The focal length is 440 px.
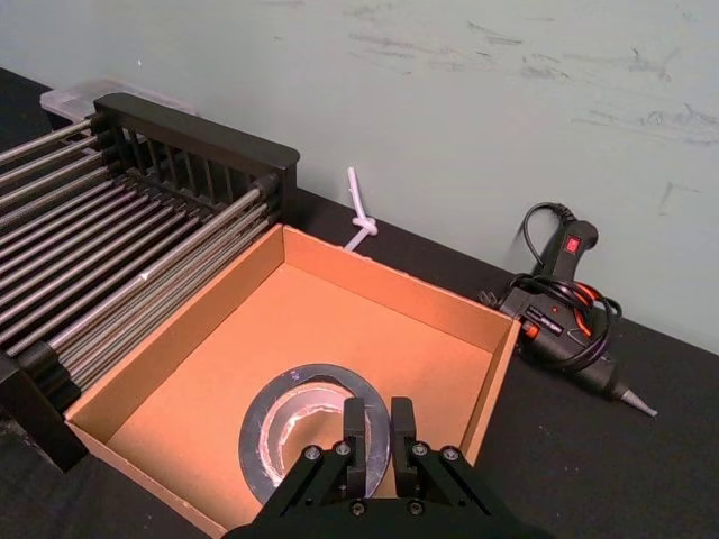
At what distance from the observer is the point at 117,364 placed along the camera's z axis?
0.835ft

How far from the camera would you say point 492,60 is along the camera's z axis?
0.309 m

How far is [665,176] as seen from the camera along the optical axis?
11.77 inches

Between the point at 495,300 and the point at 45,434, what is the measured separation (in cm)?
29.7

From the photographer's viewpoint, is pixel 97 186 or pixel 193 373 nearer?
pixel 193 373

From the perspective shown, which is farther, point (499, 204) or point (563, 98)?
point (499, 204)

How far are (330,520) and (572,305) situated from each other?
0.256 m

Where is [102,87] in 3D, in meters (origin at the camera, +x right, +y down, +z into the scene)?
(-0.295, -0.215, 0.498)

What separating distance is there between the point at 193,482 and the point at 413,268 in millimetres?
236

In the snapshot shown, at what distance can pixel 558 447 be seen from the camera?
0.916 feet

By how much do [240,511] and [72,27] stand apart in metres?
0.571

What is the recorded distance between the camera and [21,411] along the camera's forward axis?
0.206m

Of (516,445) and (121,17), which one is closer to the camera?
(516,445)

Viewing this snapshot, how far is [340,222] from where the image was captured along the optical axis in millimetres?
431

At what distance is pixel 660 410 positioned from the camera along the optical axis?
30.4 cm

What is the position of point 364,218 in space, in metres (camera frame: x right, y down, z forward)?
(0.002, -0.055, 0.422)

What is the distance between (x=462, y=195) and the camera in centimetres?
38.4

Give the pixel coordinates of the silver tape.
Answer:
[301,429]
